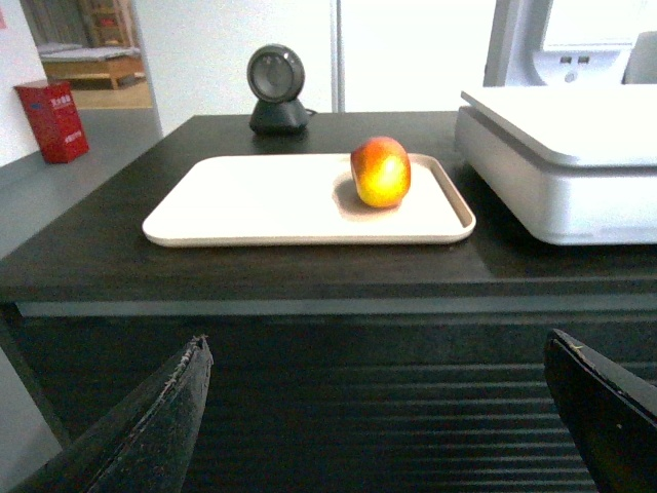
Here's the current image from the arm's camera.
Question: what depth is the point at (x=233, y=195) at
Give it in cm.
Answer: Looks like 45.9 cm.

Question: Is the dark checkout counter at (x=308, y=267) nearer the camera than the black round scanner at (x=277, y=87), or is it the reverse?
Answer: The dark checkout counter is closer to the camera.

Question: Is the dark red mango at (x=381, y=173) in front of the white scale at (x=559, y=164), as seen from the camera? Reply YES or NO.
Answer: NO

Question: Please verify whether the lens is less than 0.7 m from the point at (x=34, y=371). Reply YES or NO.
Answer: YES

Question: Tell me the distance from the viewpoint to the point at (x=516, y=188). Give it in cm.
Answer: Depth: 35.8 cm.

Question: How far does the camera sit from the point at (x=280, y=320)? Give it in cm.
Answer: Roughly 33.6 cm from the viewpoint.

